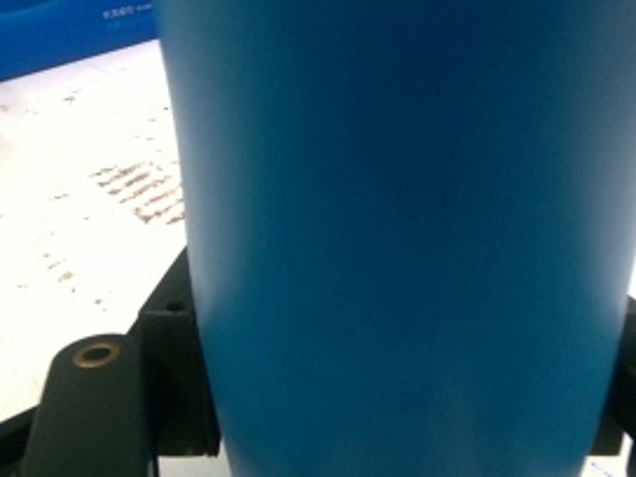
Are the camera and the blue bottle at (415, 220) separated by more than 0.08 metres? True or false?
False
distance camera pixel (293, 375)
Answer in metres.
0.059 metres
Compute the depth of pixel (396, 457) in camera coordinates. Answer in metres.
0.061 metres
